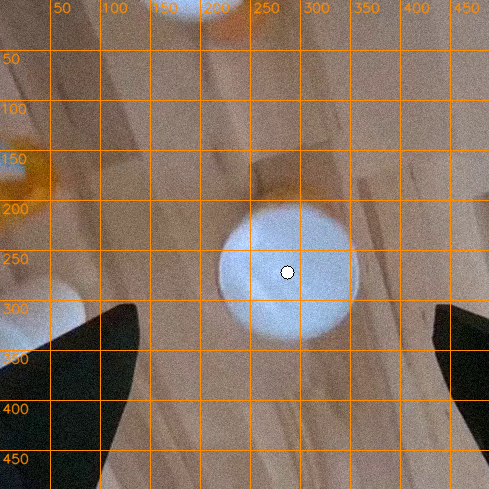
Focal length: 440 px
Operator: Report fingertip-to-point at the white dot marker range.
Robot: about 3.2 cm
